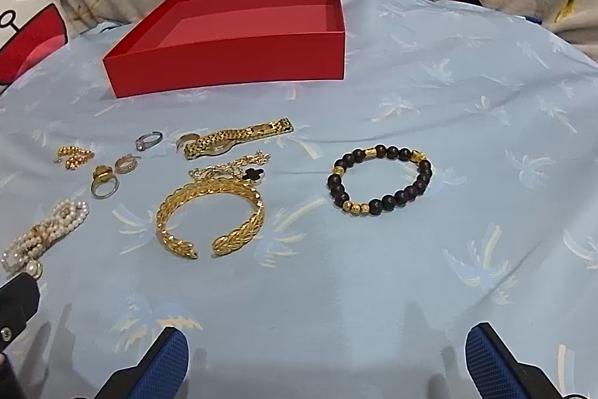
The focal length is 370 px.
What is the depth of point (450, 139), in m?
0.252
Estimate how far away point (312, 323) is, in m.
0.150
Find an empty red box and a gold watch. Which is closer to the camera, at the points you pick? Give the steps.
Empty red box: at (231, 67), depth ≈ 30.9 cm
Gold watch: at (237, 135), depth ≈ 25.0 cm
Comparison: 25.0 < 30.9
Answer: gold watch
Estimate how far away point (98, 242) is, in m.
0.180
